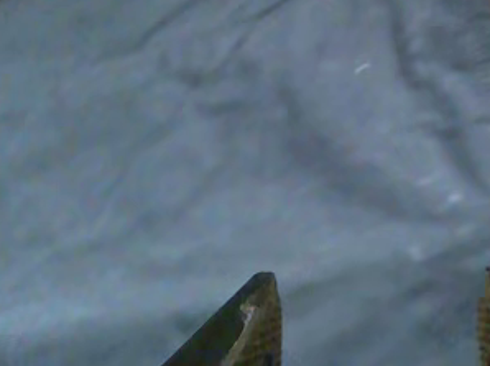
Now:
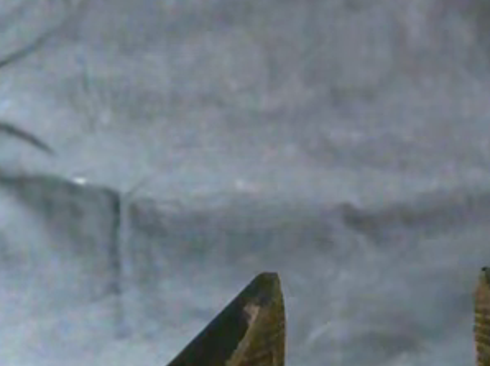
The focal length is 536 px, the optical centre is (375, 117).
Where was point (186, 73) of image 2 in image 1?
[13, 220]
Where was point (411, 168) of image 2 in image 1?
[228, 275]
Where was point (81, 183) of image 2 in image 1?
out of view
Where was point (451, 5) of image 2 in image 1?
[234, 125]
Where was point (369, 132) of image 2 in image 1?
[185, 248]
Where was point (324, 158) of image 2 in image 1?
[150, 279]
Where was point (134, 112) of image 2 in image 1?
out of view
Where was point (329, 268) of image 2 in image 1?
out of view
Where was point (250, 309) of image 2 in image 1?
on the gripper
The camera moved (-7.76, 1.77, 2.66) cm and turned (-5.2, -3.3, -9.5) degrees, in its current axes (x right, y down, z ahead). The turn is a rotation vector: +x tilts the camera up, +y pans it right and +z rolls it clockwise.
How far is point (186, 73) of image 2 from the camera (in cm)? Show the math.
Same point in image 1: (13, 220)
Lens distortion: small
Without the rotation = (13, 220) rotated by (5.2, 3.3, 9.5) degrees = (51, 112)
Disparity in x = 51 - 186 = -135 px
Pixels from centre = 51 - 375 = -324 px
Depth = (focal length * move right - pixels from centre * move ahead) / disparity = (536 * (-7.76) - (-324) * 2.66) / (-135) = (-4159.36 - (-861.84)) / (-135) = -3297.52 / (-135) = 24.4 cm
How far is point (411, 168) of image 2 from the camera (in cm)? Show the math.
Same point in image 1: (228, 275)
Lens distortion: small
Without the rotation = (228, 275) rotated by (5.2, 3.3, 9.5) degrees = (244, 199)
Disparity in x = 244 - 411 = -167 px
Pixels from centre = 244 - 375 = -131 px
Depth = (focal length * move right - pixels from centre * move ahead) / disparity = (536 * (-7.76) - (-131) * 2.66) / (-167) = (-4159.36 - (-348.46)) / (-167) = -3810.9 / (-167) = 22.8 cm
